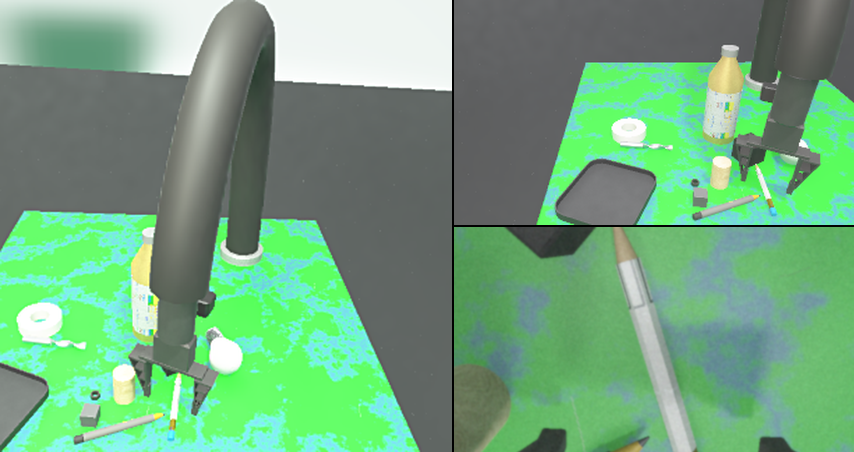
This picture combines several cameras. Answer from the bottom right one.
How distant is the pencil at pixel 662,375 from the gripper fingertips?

22 millimeters

